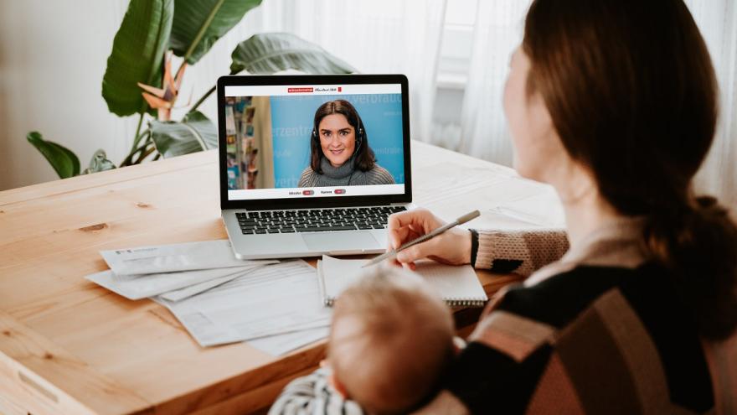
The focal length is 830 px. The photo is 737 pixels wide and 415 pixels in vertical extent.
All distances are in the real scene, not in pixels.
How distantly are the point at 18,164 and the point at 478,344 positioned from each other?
2.81 m

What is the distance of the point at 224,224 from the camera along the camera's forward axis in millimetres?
1427

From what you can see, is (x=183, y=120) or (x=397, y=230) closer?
(x=397, y=230)

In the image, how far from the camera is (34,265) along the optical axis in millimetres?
1264

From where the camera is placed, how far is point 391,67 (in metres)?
3.02

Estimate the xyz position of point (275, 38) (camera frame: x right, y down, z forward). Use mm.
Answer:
(-267, -487, 2408)

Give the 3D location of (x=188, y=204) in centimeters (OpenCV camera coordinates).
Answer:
(-33, -1, 154)

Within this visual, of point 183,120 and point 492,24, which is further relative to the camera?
point 492,24

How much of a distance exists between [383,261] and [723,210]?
0.58 meters

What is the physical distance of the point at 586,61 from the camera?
0.81 m

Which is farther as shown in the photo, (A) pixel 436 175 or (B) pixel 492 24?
(B) pixel 492 24

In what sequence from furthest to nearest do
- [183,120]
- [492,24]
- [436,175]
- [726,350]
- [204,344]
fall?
[492,24] → [183,120] → [436,175] → [204,344] → [726,350]

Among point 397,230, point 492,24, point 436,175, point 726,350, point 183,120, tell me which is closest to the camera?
point 726,350

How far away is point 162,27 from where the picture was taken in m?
2.28

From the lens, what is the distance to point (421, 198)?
1.62 m

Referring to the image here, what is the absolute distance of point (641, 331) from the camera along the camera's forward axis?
0.77 metres

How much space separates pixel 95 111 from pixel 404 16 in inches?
50.6

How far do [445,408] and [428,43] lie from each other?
7.42 feet

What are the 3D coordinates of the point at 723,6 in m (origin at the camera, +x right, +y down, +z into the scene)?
(1.01, -0.57, 2.37)

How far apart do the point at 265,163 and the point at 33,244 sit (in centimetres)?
41

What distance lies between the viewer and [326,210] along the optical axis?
59.3 inches

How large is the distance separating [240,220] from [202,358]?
46 centimetres

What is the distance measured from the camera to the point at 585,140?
0.84 meters
